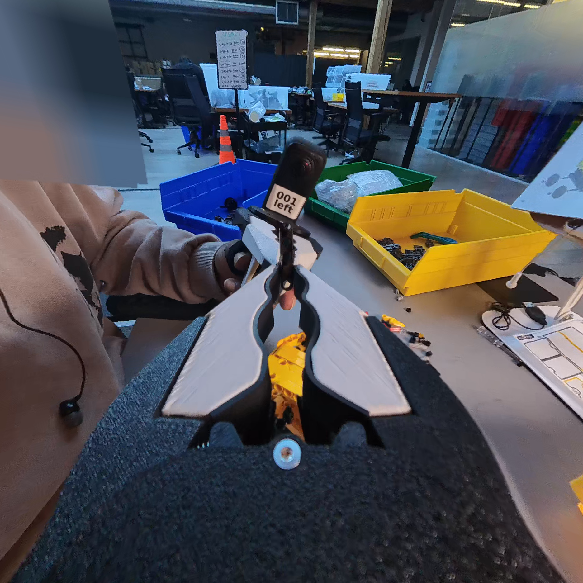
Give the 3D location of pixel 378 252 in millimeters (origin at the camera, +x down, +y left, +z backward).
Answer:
(-70, -156, -445)

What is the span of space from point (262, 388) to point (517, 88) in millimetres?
5580

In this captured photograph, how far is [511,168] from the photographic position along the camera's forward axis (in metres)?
3.902

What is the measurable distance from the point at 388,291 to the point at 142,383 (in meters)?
0.424

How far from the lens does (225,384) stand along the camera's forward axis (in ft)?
0.228

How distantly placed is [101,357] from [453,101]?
661.1 centimetres

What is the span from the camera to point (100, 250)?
0.337 m

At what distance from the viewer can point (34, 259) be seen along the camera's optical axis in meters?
0.204

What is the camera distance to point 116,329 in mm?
338

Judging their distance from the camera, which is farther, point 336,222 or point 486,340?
point 336,222

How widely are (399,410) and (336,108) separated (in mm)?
5286

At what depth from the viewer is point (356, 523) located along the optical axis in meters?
0.043

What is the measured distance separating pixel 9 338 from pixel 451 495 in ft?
0.874

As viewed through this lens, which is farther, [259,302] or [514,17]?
[514,17]

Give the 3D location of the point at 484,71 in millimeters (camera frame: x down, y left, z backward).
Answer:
(-3505, -3066, -3995)

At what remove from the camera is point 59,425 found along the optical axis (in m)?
0.203

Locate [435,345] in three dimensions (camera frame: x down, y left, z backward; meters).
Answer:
(0.074, -0.199, -0.346)

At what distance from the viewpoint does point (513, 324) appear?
0.375 metres

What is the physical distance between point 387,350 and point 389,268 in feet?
1.226

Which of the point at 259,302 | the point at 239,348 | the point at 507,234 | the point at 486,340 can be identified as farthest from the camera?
the point at 507,234

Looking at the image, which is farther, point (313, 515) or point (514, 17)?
point (514, 17)

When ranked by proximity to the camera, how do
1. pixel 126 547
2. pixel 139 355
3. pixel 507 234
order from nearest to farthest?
pixel 126 547, pixel 139 355, pixel 507 234

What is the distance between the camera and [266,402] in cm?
7.5
